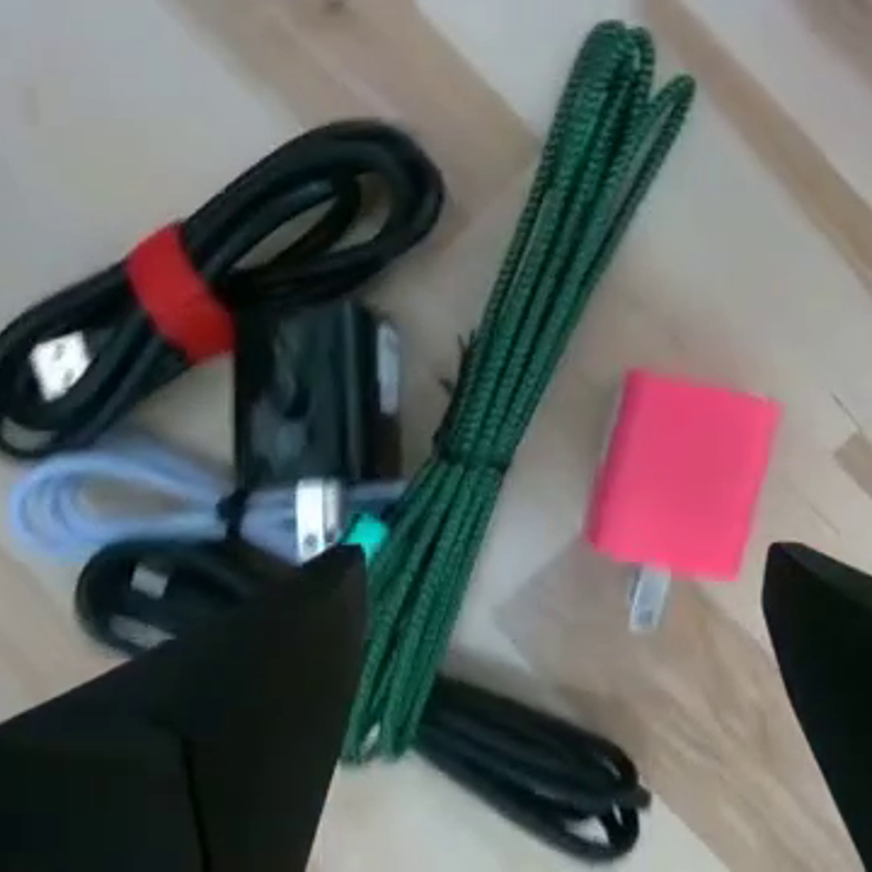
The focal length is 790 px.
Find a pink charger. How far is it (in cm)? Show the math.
Location: (686, 475)
Opposite edges: (594, 485), (751, 527)
Span in pixels = sqrt((751 - 594)^2 + (527 - 485)^2) = 163 px
True span ≈ 3.3 cm
Depth = focal length * true span / span in pixels = 790 * 3.3 / 163 = 16.0 cm
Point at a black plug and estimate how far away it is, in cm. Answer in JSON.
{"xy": [303, 398], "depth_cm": 16.5}
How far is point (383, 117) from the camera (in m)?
0.187
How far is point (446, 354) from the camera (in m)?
0.193
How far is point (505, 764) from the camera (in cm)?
18.2
